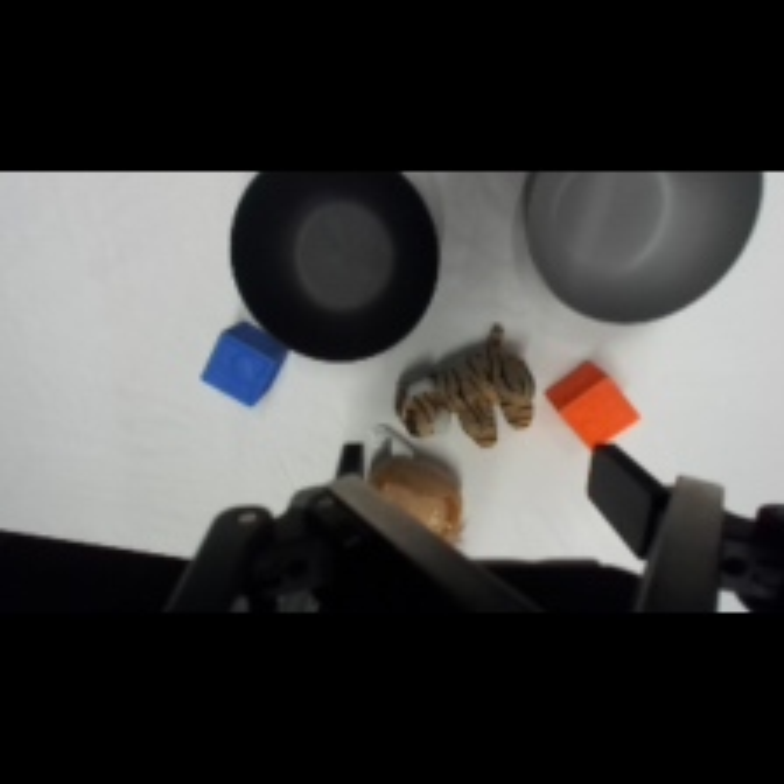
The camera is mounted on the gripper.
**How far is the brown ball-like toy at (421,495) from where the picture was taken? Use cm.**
41.4 centimetres from the camera.

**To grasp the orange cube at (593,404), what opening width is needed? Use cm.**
Somewhere near 5.7 centimetres.

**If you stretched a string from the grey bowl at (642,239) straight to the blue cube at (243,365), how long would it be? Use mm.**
390 millimetres

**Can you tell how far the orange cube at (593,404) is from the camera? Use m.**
The depth is 0.401 metres.

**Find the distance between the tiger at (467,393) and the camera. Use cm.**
I'd estimate 38.6 centimetres.

